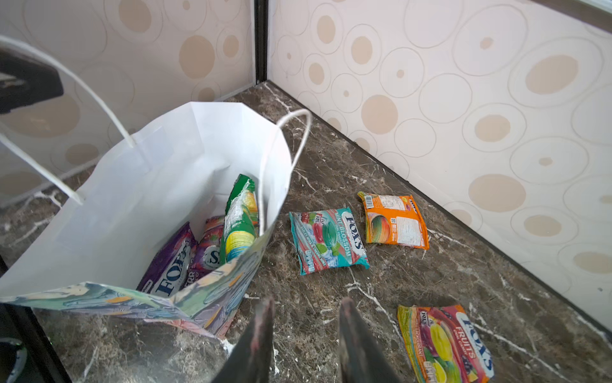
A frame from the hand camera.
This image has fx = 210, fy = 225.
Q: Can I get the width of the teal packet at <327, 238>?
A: 14 centimeters.
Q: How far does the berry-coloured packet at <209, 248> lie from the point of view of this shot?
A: 35 centimeters.
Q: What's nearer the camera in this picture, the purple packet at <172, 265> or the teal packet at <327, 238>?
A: The purple packet.
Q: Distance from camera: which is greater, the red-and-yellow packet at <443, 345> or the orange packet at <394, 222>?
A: The orange packet.
